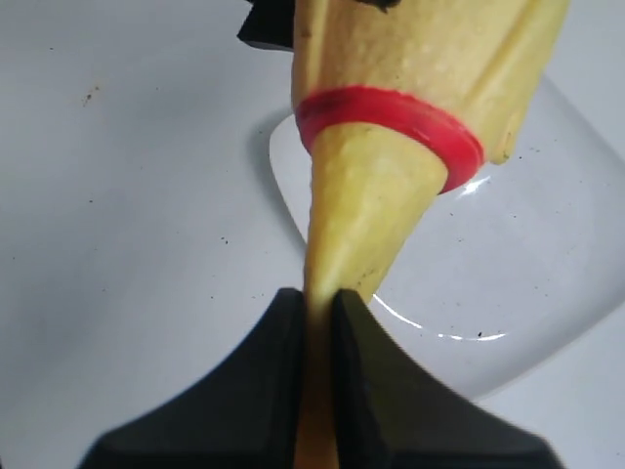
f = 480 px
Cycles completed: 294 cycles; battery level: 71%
- depth of pixel (363,32)
Measure in centimetres. Roughly is fine. Spell it out.
- twelve centimetres
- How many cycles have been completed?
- 294 cycles
- How long would a straight line from pixel (363,32) to the plate @ (532,258) be? Measure in centimetres. Roughly is fine. Spell it out.
- twenty-eight centimetres
- Tell me the distance between the camera and the plate @ (532,258). Measure in centimetres. Roughly is fine. Spell it out.
- thirty-five centimetres
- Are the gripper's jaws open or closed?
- The gripper is closed, or very nearly so.
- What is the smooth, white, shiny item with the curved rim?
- It is a white plate.
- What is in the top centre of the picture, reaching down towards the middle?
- A yellow object with a red band
- Depth of pixel (248,218) from the viewer? Measure in centimetres. Roughly is fine. Spell it out.
- thirty-five centimetres
